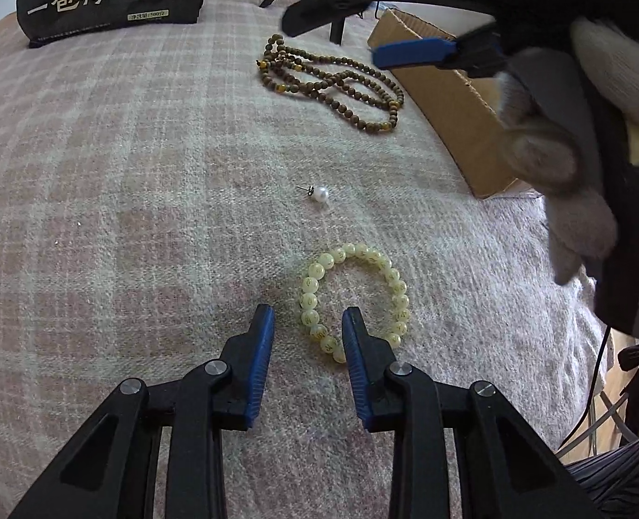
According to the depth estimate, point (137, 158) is 126 millimeters from the camera.
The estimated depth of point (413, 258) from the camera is 163 millimeters.
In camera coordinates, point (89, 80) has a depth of 132 millimeters.
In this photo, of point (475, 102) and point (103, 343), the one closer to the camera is point (103, 343).
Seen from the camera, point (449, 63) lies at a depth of 128 millimeters.
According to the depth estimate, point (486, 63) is 116 millimeters from the camera.
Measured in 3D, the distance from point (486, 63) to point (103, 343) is 244 millimeters.
